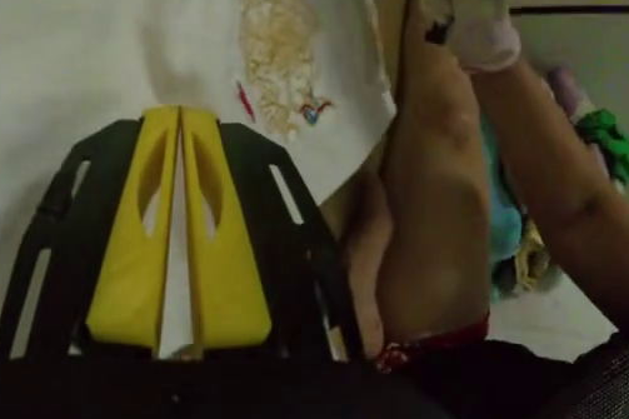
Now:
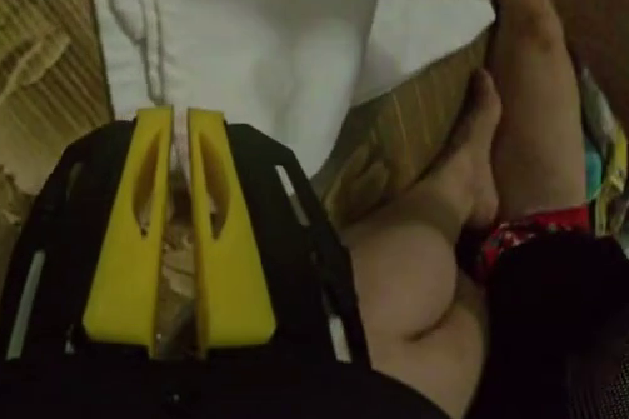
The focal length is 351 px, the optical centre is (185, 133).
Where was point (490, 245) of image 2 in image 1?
hidden
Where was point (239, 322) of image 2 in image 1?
on the gripper
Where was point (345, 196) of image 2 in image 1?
out of view
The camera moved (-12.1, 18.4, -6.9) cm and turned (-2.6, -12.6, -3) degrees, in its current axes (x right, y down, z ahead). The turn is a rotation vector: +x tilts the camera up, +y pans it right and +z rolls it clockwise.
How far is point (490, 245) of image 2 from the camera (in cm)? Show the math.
Same point in image 1: hidden, so can't triangulate
Depth ~ 34.9 cm
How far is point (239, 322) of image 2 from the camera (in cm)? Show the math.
Same point in image 1: it moves with the camera, so can't triangulate
Depth ~ 6.3 cm
